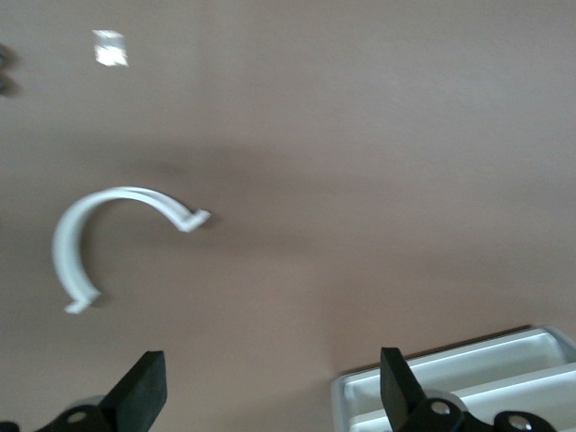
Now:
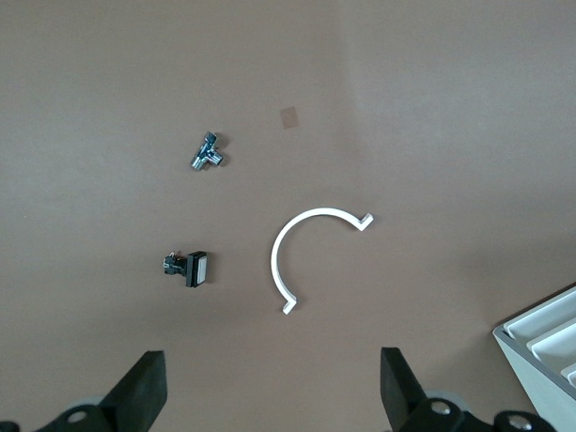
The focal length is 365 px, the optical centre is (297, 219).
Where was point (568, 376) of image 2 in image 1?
out of view
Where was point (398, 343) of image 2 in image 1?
[220, 371]
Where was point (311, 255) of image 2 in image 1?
[122, 246]
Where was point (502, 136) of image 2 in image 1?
[405, 148]
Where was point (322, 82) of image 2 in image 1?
[168, 4]
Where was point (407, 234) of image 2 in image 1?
[252, 246]
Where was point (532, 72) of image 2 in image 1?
[467, 69]
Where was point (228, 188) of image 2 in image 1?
[13, 130]
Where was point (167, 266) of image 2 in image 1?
out of view
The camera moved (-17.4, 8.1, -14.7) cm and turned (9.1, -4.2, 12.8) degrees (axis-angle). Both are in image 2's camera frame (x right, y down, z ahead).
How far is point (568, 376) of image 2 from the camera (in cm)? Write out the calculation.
In image 1: out of view, so can't triangulate
Depth by eye: about 42.5 cm
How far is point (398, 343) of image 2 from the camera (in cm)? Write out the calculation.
In image 1: (220, 371)
Lens distortion: small
With the camera's turn undone = (220, 371) rotated by (-9.1, 4.2, -12.8) degrees = (287, 454)
Parallax in x = 287 - 398 = -111 px
Pixels from centre = 287 - 297 = -10 px
Depth = (focal length * move right - pixels from centre * move ahead) / parallax = (365 * (-17.4) - (-10) * (-14.7)) / (-111) = (-6351 - 147) / (-111) = -6498 / (-111) = 58.5 cm
